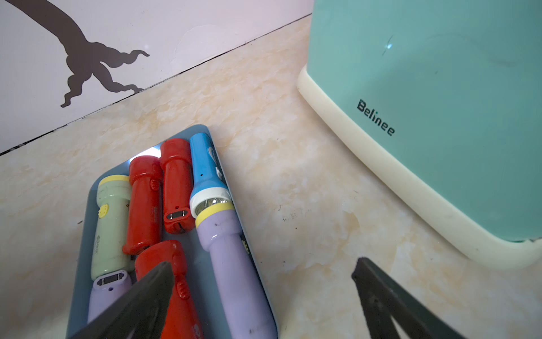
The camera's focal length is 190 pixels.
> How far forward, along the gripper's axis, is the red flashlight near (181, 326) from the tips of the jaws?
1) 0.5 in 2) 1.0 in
2)
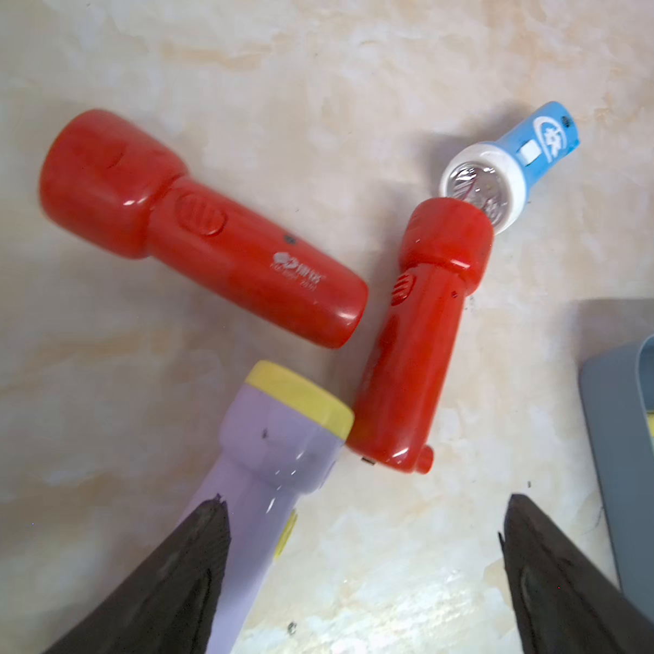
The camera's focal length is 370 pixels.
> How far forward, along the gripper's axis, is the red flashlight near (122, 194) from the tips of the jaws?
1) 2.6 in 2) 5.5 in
1)
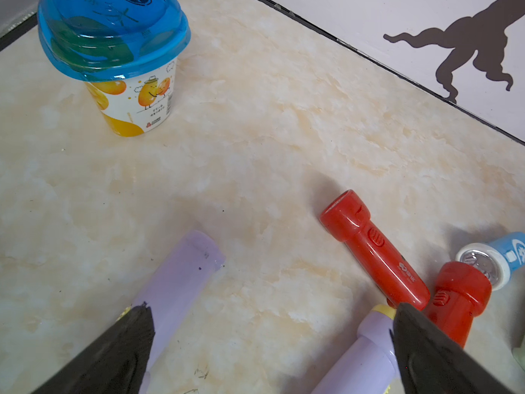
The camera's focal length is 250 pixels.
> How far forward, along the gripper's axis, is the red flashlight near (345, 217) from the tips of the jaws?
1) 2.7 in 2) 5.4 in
2)
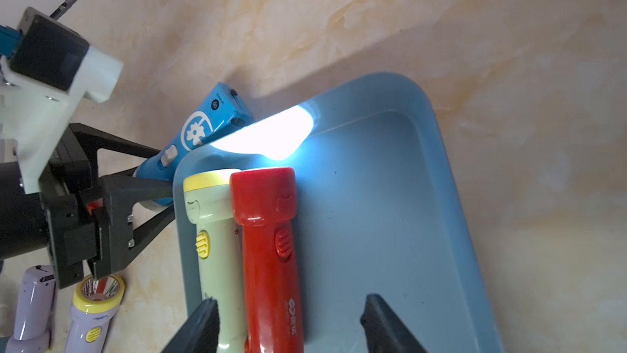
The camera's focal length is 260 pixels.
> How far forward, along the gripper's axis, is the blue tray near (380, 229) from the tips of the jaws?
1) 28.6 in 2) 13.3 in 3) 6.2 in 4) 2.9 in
4)
